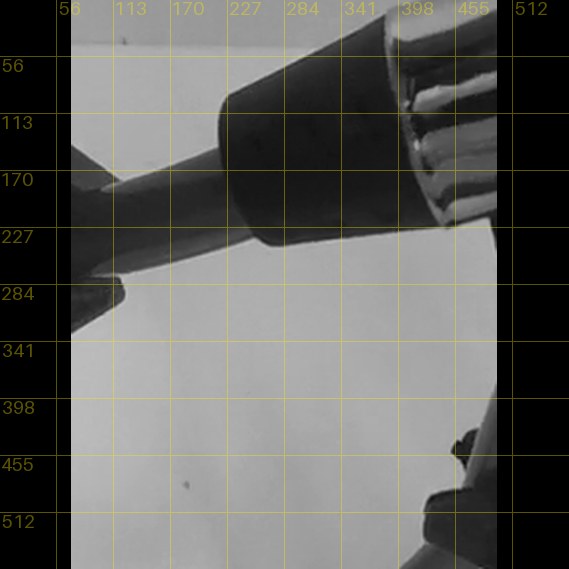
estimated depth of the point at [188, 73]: 0.603 m
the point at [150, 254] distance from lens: 0.103 m
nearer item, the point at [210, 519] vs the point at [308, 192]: The point at [308, 192]
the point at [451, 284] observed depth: 0.483 m
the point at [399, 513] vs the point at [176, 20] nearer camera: The point at [399, 513]
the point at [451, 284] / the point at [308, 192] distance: 0.407 m
